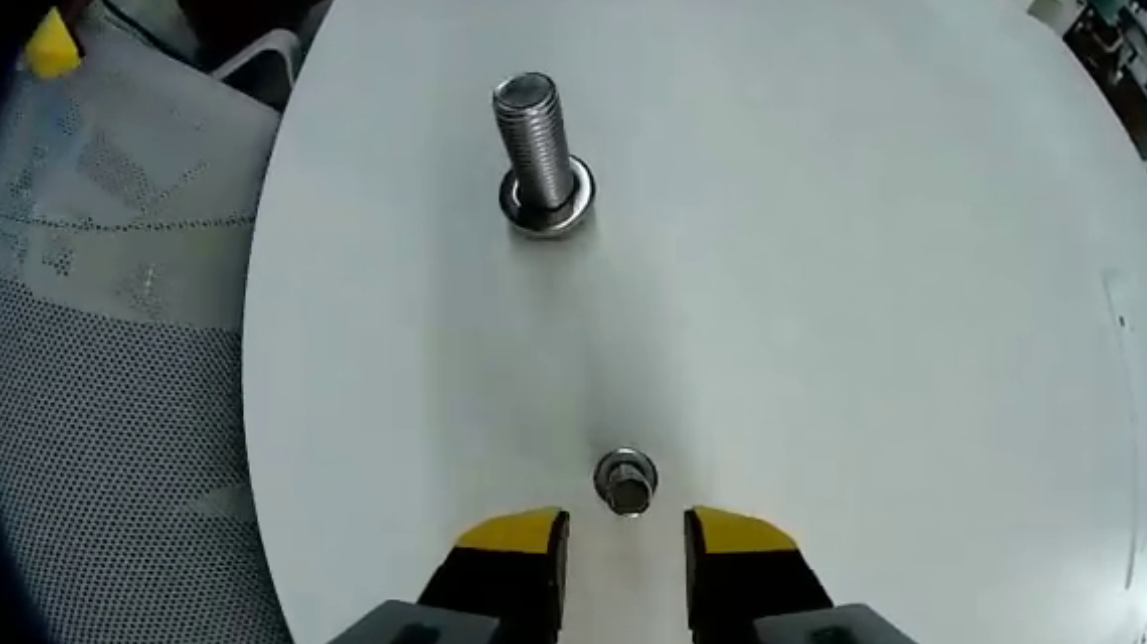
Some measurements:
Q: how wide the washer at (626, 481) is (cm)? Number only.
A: 2.1
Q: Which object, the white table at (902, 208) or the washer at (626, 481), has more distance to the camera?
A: white table
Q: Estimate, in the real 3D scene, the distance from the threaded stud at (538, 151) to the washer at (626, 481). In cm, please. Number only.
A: 11.1
